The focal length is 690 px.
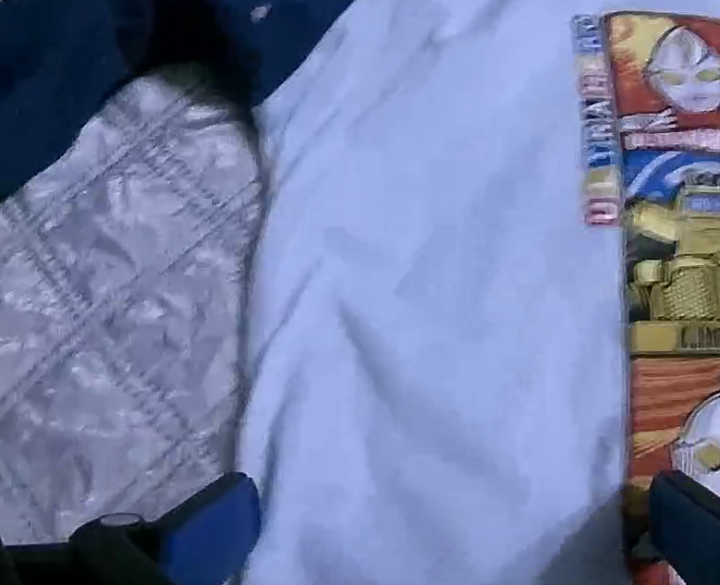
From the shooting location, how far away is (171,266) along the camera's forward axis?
8.02 inches

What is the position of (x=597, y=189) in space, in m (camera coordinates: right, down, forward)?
(0.071, -0.031, 0.196)

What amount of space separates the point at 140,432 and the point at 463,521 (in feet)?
0.297

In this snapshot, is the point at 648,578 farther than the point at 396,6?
No

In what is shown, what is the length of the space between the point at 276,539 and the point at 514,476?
0.062m

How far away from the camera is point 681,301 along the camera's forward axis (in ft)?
0.578

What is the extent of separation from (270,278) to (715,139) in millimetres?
147

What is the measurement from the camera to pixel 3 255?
8.46 inches

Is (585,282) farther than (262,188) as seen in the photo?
No

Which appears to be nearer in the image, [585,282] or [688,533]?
[688,533]

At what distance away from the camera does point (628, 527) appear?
15.3 cm

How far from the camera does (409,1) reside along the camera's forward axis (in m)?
0.244

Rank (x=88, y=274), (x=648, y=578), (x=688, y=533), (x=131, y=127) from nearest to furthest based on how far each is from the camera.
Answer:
(x=688, y=533)
(x=648, y=578)
(x=88, y=274)
(x=131, y=127)

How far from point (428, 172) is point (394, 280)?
0.126ft

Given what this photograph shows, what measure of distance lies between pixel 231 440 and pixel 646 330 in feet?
0.378

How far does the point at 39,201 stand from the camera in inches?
8.80

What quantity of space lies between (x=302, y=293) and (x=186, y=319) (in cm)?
3.5

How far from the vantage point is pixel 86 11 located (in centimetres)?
22.3

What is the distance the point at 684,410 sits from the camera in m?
0.164

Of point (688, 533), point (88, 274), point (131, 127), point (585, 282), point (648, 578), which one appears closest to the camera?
point (688, 533)

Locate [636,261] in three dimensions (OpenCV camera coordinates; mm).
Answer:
(78, -9, 184)

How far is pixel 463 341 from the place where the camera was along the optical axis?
18.1 cm

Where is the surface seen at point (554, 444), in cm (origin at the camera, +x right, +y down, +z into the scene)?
(4.8, 3.8, 16.6)
